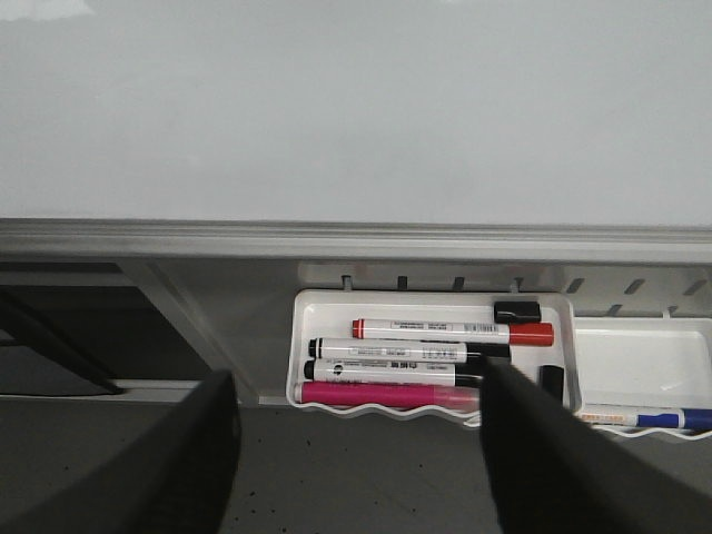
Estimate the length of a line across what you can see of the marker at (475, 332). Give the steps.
Actual size: about 14.2 cm
Opposite edges: (353, 329), (553, 334)
Apparent size = sqrt((553 - 353)^2 + (334 - 329)^2) = 200 px
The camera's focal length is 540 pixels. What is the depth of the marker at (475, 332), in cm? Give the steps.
Distance from the camera = focal length * actual size / apparent size = 540 * 14.2 / 200 = 38.3 cm
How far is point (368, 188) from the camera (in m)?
0.253
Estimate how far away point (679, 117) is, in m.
0.229
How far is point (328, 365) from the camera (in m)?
0.381
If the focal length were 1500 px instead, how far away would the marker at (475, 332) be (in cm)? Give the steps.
Distance from the camera = focal length * actual size / apparent size = 1500 * 14.2 / 200 = 106.5 cm
